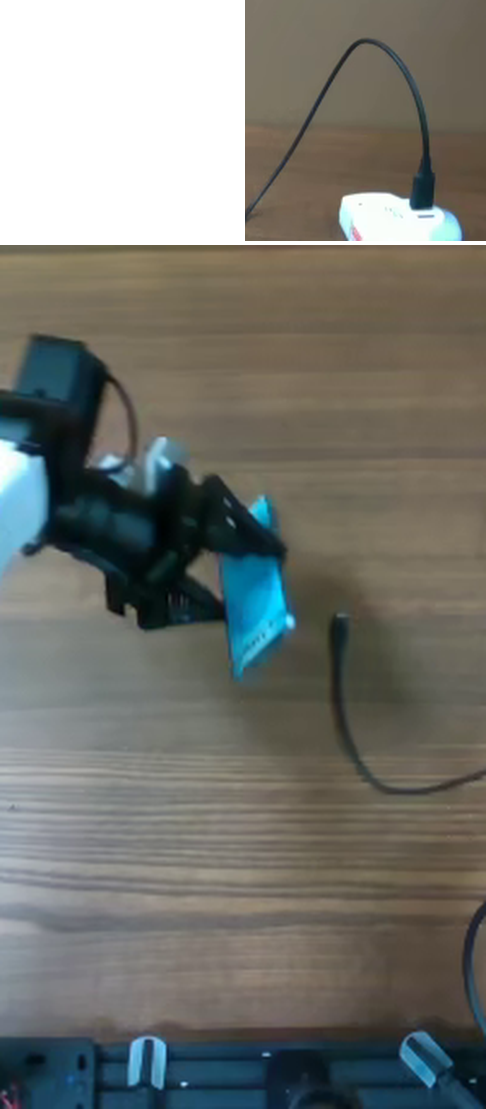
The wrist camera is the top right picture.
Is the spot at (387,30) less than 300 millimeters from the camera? No.
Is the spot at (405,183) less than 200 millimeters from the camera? No.
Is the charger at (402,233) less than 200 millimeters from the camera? No.
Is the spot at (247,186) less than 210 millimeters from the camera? No.
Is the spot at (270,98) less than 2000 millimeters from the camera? Yes.
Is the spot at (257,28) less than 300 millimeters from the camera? No.
